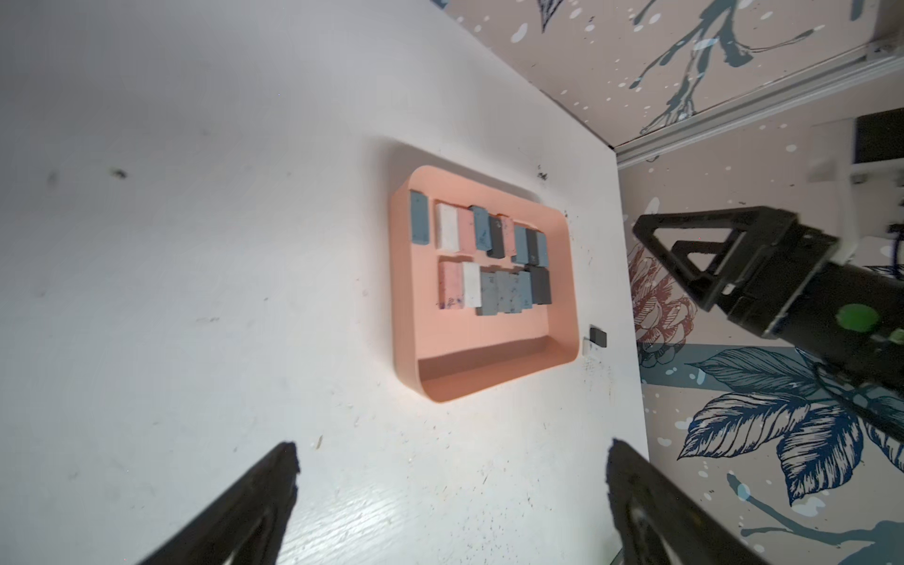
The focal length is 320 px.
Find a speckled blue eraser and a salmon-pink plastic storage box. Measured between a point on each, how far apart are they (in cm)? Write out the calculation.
Speckled blue eraser: at (419, 201), depth ≈ 30.1 cm
Salmon-pink plastic storage box: at (459, 351), depth ≈ 32.7 cm
Difference in the image plane ≈ 14.5 cm
Depth difference = 32.7 - 30.1 = 2.6 cm
Total distance = √(difference in the image plane² + depth difference²) = √(14.5² + 2.6²) = 14.7 cm
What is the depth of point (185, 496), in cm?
17.5
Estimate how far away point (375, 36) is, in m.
0.303
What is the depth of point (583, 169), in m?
0.599
